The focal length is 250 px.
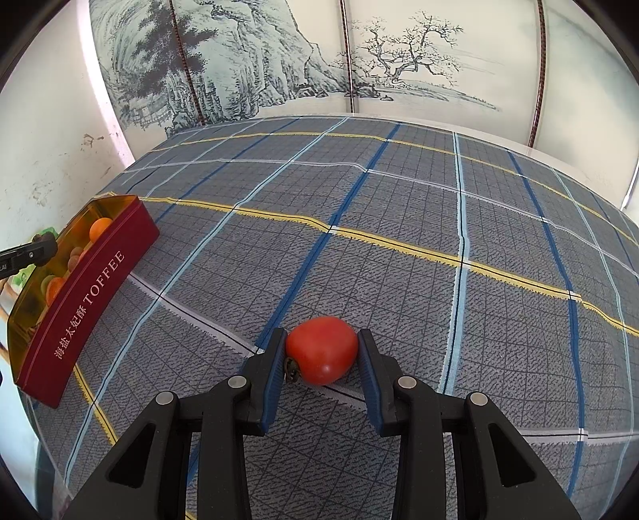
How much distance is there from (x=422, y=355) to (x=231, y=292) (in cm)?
12.7

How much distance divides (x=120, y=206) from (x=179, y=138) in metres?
0.471

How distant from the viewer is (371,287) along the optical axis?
0.502 ft

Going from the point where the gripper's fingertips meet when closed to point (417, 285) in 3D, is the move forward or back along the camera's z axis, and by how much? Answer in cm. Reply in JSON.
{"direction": "forward", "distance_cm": 2.1}

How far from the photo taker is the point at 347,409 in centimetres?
10.6

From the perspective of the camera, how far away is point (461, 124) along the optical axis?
1.503 ft

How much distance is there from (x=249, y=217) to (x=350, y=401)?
178 mm

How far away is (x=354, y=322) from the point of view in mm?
138

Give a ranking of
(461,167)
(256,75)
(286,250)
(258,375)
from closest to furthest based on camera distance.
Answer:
(258,375) → (286,250) → (461,167) → (256,75)

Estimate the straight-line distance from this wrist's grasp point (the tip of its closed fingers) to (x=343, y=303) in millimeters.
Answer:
28

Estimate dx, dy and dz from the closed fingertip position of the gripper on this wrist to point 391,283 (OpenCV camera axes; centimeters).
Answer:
(4.4, -2.9, 2.4)

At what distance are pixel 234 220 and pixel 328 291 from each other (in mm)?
123

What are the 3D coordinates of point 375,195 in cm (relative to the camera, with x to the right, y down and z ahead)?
(5.1, -7.0, 21.9)

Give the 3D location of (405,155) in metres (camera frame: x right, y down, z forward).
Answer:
(0.109, -0.149, 0.278)

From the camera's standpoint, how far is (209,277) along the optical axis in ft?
0.570

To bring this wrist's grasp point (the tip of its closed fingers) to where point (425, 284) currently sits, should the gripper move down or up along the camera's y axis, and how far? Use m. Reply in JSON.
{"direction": "up", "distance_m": 0.028}

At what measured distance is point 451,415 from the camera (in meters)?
0.060

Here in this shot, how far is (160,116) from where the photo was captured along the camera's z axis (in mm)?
638

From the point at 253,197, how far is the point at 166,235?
0.335 feet

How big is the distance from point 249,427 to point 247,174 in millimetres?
287

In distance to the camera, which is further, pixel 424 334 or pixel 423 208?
pixel 423 208

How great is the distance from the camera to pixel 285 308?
149 millimetres

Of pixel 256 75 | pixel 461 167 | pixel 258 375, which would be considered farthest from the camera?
pixel 256 75

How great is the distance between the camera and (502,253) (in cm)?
15.7

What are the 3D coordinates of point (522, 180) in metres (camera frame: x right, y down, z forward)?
(0.277, -0.124, 0.234)

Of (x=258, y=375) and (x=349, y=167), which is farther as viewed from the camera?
(x=349, y=167)

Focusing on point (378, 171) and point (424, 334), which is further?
point (378, 171)
